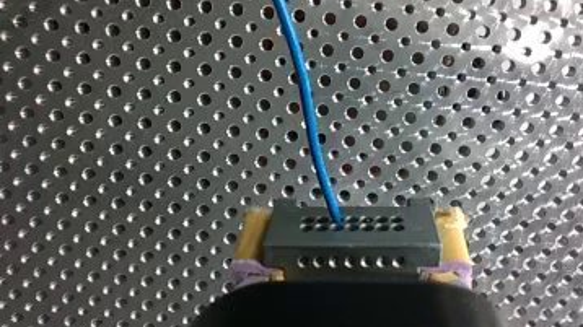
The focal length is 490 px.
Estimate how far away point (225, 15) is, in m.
0.318
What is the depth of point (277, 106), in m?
0.333
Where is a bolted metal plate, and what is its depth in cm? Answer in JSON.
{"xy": [497, 54], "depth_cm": 32.3}
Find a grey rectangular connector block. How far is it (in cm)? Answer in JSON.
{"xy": [385, 243], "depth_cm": 11.4}
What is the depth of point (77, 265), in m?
0.365
